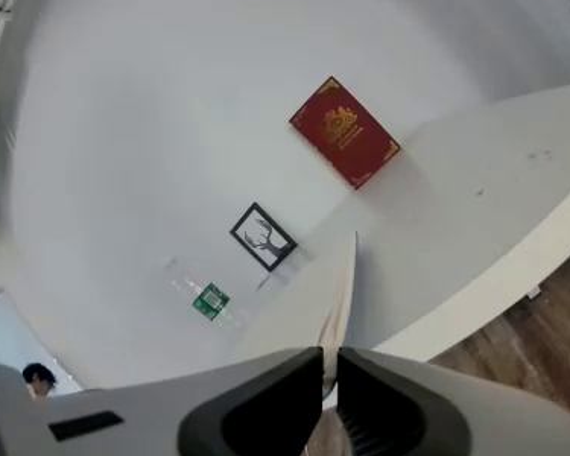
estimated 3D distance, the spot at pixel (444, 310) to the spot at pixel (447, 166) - 8.1 inches
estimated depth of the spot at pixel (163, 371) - 52.1 inches
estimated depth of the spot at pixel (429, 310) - 4.2 inches
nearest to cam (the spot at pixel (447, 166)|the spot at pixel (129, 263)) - The spot at pixel (447, 166)
